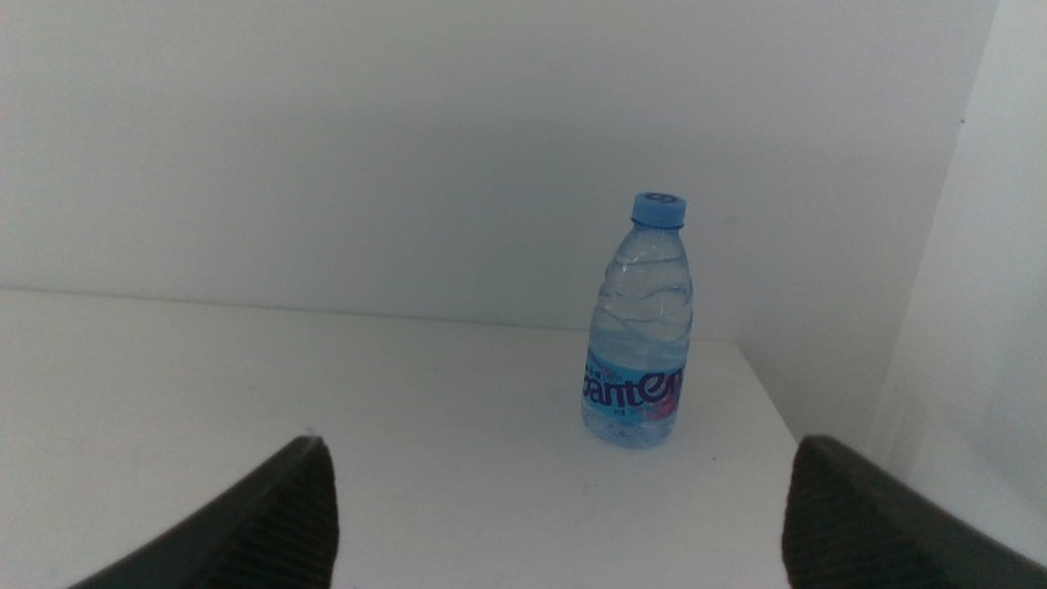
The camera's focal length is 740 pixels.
Would the bottle make it through a 1 inch-wide passage? Reply YES or NO.
NO.
Sanity check: how long is the bottle really?
Looks like 6.5 inches.
What's the distance from my viewpoint to the bottle?
Around 17.4 inches.
